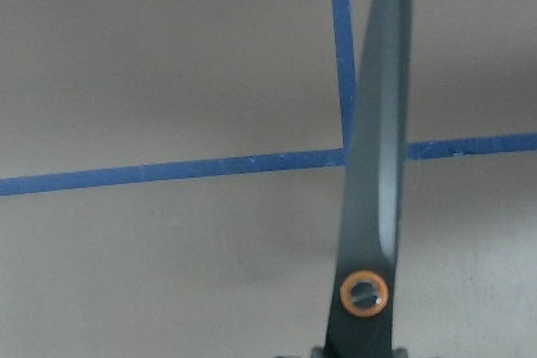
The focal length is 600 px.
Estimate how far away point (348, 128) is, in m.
0.34
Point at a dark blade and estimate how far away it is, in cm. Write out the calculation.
Location: (359, 343)
Endpoints: (349, 149), (403, 153)
Size in the image = √((403 - 349)² + (153 - 149)²) = 54 px
True size ≈ 1.3 cm
Distance = focal length · true size / size in the image = 600 · 1.3 / 54 = 14.4 cm
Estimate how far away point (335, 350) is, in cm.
13.9
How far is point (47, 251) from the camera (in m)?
0.36
